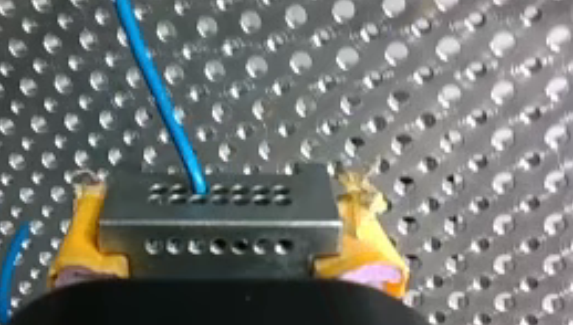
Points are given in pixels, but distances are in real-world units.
**How far off is the spot at pixel <69, 27> from the spot at pixel <445, 215>?**
8.0 inches

**How far off is the spot at pixel <450, 100> from the spot at pixel <120, 315>?**
9.4 inches

**How far off is the spot at pixel <140, 12> from the spot at pixel <439, 1>?**
5.3 inches

**How far back from the lens is the spot at pixel <478, 47>?**
11.4 inches

**From the camera's point of view, is the spot at pixel <120, 315> or the spot at pixel <450, 100> farther away?**
the spot at pixel <450, 100>

**Give the depth of the spot at pixel <69, 27> relative to the camera.**
12.7 inches

**At what distance from the camera does the spot at pixel <140, 12> appear?**
12.3 inches

